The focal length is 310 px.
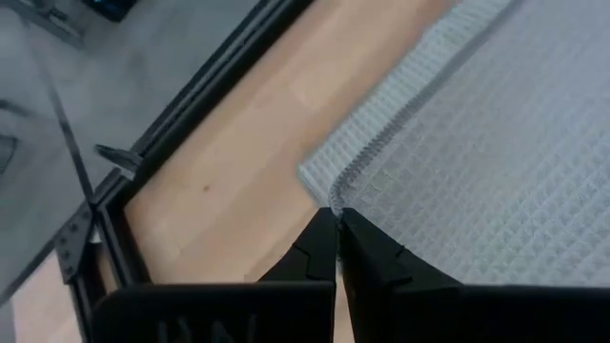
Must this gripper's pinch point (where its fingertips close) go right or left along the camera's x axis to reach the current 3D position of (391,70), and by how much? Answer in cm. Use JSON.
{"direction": "right", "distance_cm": 5.8}

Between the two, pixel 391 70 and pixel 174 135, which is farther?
pixel 174 135

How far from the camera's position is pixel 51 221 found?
6.103ft

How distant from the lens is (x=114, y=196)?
0.317 meters

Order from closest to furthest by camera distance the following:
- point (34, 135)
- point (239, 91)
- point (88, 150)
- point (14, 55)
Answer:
1. point (239, 91)
2. point (88, 150)
3. point (34, 135)
4. point (14, 55)

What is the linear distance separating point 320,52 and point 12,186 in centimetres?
280.9

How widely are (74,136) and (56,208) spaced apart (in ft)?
1.599

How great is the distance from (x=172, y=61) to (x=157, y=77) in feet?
0.436

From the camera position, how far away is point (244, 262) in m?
0.253

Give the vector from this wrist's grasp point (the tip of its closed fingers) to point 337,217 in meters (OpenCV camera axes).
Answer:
(0.000, -0.005, -0.011)

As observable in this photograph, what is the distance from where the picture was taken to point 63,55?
2.476 metres

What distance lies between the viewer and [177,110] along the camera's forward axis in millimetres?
323

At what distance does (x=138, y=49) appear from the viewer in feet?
6.770

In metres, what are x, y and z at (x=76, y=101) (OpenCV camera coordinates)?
(-1.642, -0.520, 2.171)

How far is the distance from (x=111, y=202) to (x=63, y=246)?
0.226 ft

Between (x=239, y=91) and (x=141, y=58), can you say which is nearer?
(x=239, y=91)

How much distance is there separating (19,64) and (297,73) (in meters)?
3.548

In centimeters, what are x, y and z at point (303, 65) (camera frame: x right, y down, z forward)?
(-0.4, -10.5, 29.5)

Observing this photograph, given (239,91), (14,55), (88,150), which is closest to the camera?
(239,91)

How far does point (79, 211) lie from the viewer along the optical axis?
325 mm

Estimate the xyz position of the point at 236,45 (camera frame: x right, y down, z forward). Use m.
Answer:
(-0.074, -0.136, 0.323)

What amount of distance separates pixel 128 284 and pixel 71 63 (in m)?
2.874

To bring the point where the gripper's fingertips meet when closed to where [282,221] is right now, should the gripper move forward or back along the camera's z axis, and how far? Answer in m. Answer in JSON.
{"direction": "forward", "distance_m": 0.141}

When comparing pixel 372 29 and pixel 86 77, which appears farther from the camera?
pixel 86 77

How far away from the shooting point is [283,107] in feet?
0.945

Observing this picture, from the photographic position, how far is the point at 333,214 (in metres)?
0.099

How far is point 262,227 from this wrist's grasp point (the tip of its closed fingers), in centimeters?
15.6
